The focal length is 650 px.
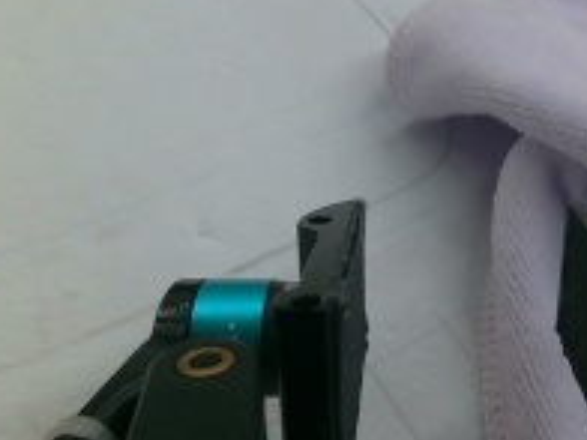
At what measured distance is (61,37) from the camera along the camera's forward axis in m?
0.18

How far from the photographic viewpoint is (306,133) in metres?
0.17

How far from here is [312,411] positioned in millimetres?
75

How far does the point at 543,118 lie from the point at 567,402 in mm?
53

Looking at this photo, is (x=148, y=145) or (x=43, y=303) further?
(x=148, y=145)

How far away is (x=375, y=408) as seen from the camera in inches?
4.91

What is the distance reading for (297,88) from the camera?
0.17 m

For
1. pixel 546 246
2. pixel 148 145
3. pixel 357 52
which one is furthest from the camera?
pixel 357 52

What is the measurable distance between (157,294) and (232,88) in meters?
0.06

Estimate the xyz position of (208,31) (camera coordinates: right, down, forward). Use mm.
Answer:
(-22, -51, 184)

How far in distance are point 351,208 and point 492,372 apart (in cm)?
5.1

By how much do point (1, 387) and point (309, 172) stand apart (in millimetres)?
76

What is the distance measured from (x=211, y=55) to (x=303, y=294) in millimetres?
117

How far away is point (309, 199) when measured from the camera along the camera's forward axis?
0.15m

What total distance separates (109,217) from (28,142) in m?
0.03

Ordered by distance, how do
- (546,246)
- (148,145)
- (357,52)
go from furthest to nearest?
(357,52), (148,145), (546,246)

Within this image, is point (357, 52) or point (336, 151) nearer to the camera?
point (336, 151)

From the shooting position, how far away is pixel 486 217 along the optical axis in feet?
0.51

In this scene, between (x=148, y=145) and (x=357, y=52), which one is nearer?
(x=148, y=145)

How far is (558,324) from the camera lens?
0.10 meters

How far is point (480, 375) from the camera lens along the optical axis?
12.7 centimetres

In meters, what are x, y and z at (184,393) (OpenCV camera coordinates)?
(-0.011, 0.017, 0.067)

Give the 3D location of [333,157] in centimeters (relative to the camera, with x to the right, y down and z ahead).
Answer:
(1.0, -1.5, 16.1)
